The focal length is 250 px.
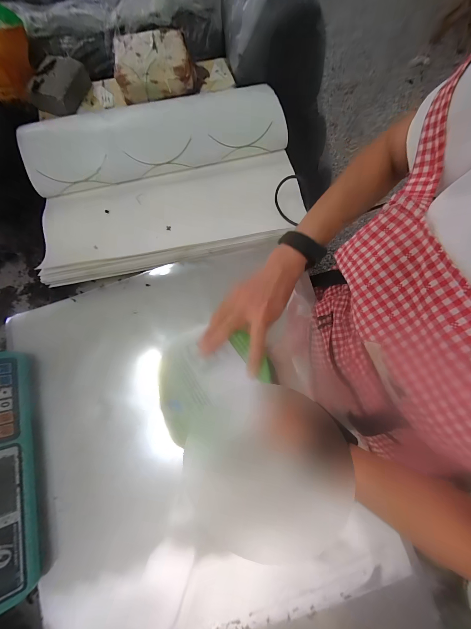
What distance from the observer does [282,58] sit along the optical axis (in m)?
0.512

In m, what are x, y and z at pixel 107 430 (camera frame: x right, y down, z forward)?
(-0.212, 0.193, 0.407)

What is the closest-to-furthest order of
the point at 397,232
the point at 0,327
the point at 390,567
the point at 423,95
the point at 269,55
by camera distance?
the point at 397,232, the point at 390,567, the point at 0,327, the point at 269,55, the point at 423,95

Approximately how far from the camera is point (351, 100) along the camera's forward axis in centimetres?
136.8

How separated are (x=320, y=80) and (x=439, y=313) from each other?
664 millimetres

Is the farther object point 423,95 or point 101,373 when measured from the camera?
point 423,95

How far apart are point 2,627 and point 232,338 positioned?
502mm

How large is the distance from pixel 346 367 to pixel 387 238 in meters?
0.183

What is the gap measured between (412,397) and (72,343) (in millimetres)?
487

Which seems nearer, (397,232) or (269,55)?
(397,232)

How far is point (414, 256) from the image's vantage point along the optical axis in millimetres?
210

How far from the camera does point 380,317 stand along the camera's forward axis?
22.8cm

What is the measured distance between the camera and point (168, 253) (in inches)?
17.23

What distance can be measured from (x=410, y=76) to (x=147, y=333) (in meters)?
2.191

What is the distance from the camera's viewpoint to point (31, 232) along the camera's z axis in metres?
0.472

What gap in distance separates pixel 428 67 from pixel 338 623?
247.5cm

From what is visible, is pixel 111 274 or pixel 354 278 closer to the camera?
pixel 354 278

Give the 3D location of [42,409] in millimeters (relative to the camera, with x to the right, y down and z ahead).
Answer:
(-303, 149, 386)

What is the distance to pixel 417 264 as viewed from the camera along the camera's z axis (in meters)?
0.209

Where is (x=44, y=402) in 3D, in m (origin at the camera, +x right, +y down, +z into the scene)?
(-0.303, 0.140, 0.390)

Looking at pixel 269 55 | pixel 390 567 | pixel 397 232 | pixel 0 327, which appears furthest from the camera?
pixel 269 55

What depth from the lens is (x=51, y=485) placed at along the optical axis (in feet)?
1.201

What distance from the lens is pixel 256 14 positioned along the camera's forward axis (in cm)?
49.4
